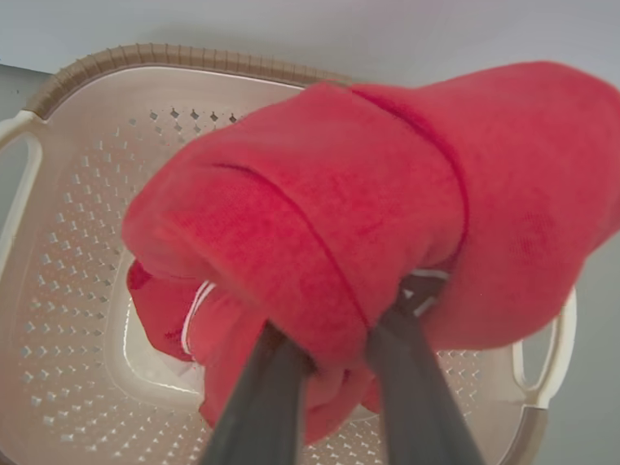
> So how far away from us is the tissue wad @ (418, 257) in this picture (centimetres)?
tissue wad not visible
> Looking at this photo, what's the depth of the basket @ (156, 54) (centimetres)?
24.2
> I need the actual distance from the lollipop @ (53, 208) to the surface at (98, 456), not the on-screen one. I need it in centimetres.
not in view
